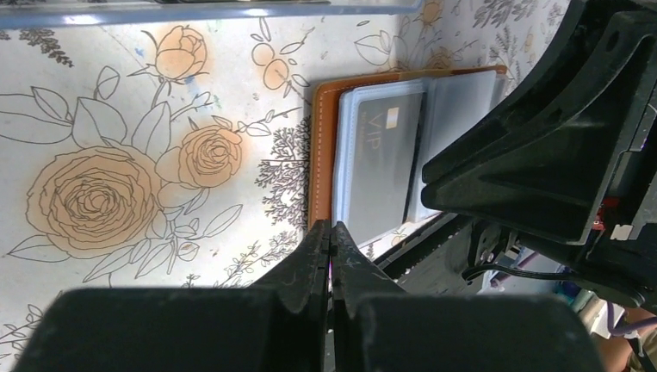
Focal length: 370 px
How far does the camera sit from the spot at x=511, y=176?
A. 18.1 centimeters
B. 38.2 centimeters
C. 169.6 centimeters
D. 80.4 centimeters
A
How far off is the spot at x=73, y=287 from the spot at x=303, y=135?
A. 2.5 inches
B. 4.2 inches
B
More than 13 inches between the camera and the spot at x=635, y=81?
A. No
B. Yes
A
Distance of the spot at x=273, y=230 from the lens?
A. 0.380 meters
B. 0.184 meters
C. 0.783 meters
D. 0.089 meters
B
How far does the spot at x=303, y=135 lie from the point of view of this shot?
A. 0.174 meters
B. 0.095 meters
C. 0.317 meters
A
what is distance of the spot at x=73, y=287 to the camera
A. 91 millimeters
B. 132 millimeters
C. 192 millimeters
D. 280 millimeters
B
